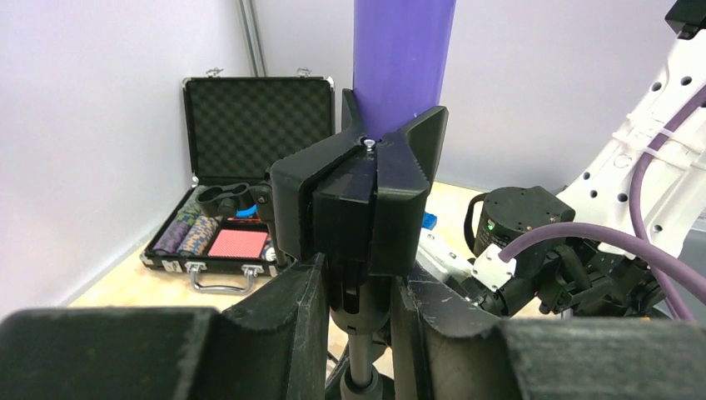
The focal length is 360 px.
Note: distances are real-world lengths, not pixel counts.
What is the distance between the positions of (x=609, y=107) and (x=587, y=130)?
5.2cm

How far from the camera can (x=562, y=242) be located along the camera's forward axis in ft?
0.982

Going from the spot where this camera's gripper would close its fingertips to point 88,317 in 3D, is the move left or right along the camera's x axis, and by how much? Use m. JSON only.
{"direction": "left", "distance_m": 0.025}

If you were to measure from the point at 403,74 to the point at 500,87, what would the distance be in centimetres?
66.0

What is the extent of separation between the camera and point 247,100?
70.2 centimetres

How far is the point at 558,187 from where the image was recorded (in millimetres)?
763

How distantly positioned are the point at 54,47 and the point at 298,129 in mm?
381

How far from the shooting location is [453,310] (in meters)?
0.076

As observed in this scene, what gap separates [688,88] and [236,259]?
1.867 feet

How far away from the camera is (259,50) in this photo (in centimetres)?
84.6

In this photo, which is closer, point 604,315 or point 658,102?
point 658,102

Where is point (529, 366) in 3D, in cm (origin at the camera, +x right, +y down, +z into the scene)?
(1.5, 1.4, 3.1)

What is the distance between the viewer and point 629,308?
419mm

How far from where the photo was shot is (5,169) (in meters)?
0.482

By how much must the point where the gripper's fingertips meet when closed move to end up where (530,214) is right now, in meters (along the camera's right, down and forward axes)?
(0.130, -0.008, 0.122)

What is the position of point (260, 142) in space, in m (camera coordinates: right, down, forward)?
(-0.199, -0.115, 0.726)

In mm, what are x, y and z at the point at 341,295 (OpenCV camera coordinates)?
(-5, 30, 112)

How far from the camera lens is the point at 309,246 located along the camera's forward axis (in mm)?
94

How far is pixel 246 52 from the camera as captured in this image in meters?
0.839

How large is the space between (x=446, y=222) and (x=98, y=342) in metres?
0.679

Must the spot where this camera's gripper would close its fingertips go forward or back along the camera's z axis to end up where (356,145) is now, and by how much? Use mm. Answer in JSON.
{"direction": "back", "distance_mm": 45}

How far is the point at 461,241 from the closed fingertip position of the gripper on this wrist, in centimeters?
53.1

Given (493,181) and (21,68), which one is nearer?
(21,68)

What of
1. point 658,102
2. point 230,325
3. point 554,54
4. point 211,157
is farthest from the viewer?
point 211,157

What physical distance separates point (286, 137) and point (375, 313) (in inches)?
25.21

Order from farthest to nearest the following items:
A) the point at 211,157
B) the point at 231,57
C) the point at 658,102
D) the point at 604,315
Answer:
1. the point at 231,57
2. the point at 211,157
3. the point at 604,315
4. the point at 658,102

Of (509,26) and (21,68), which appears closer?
(21,68)
